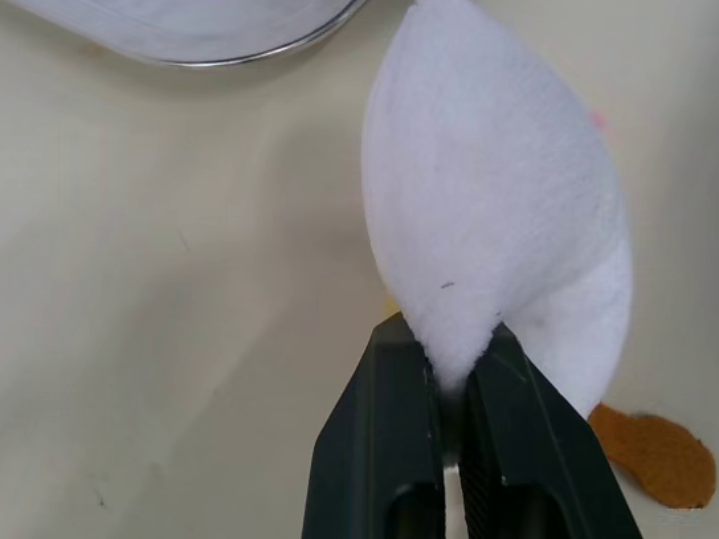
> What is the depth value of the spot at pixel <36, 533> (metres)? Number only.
0.107
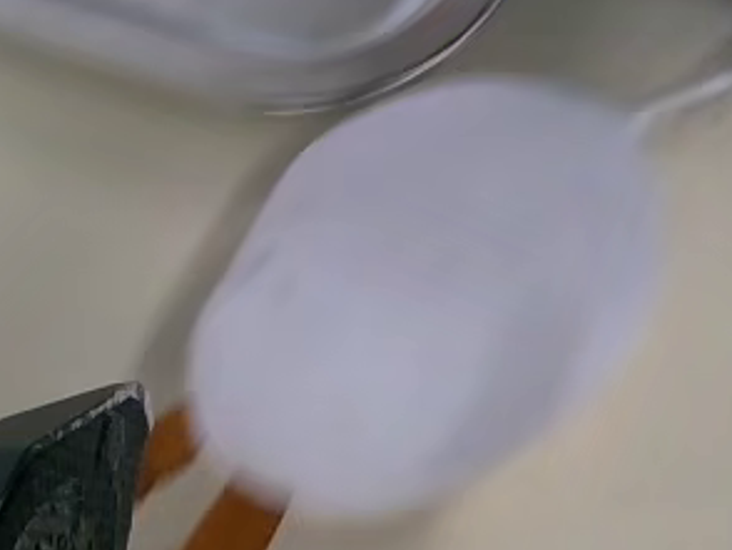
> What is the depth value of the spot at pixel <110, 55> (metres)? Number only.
0.236
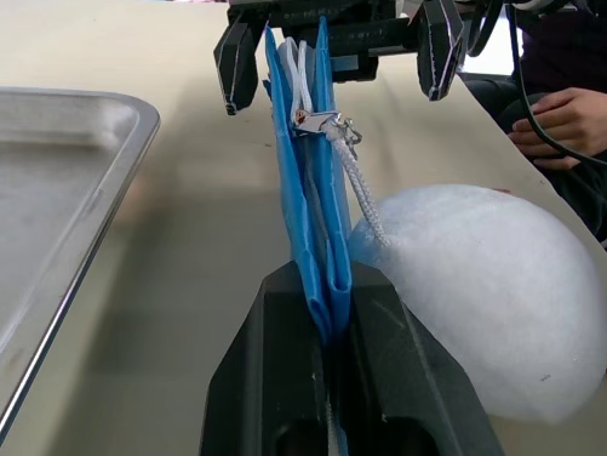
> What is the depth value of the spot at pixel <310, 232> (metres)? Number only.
0.083
